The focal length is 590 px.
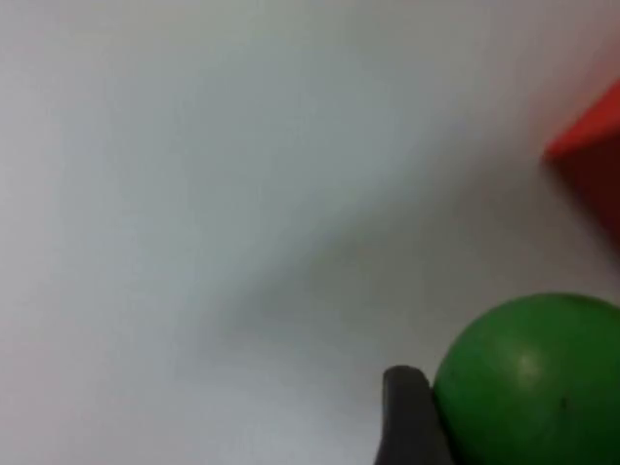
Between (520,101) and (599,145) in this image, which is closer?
(599,145)

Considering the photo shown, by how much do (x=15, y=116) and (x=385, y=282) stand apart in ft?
0.348

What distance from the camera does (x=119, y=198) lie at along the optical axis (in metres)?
0.159

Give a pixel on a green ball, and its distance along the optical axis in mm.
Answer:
[535, 380], 90 mm

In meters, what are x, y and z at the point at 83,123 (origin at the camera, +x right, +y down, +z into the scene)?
(-0.059, -0.029, 0.157)

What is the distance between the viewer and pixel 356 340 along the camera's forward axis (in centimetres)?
15.9

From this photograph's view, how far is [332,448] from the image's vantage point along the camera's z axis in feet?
0.524

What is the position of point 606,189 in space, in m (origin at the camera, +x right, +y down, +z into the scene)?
(0.066, -0.009, 0.133)

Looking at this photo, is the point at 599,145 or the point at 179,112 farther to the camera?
the point at 179,112

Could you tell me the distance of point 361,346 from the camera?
0.159 metres

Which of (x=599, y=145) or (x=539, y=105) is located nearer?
(x=599, y=145)

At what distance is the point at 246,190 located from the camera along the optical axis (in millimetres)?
158

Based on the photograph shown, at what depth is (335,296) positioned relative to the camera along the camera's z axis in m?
0.159

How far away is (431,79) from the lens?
5.96 inches

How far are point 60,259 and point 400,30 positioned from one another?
107 millimetres

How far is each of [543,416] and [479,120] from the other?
0.280 ft

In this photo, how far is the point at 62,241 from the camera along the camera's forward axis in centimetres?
16.0

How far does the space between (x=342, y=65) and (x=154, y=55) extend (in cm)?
4.8

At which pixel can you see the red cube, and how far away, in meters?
(594, 165), 0.132 meters
